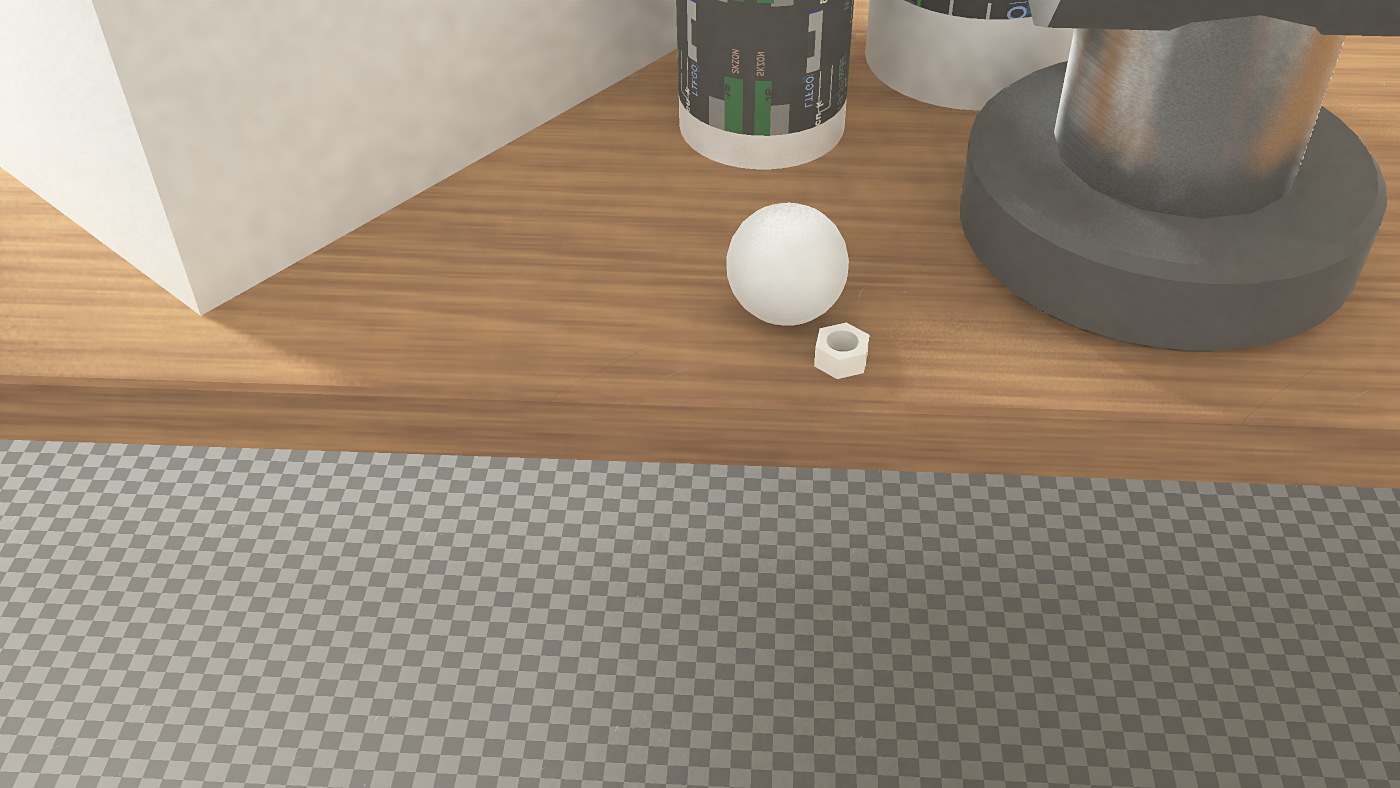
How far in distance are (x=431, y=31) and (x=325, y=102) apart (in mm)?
48

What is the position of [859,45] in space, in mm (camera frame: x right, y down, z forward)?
(69, -151, 581)

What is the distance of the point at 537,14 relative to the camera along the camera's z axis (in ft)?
1.66

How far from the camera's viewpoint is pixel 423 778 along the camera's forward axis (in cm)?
113.0

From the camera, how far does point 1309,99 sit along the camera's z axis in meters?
0.41

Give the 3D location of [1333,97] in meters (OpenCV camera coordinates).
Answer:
(0.258, -0.121, 0.546)

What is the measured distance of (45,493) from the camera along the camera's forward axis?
1373mm

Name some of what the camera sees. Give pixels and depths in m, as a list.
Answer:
- ball (787, 264): 0.417 m

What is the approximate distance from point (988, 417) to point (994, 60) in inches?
7.04

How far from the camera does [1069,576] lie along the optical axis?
1.28m

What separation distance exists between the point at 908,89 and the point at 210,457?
1067 millimetres

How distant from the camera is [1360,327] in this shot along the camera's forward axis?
441mm

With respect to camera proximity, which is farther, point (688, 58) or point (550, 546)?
point (550, 546)

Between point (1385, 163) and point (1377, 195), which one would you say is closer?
point (1377, 195)

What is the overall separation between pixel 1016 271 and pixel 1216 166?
6.9 cm

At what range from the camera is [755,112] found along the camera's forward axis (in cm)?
49.5

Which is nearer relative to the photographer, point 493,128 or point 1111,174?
point 1111,174

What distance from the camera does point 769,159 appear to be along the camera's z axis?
509mm
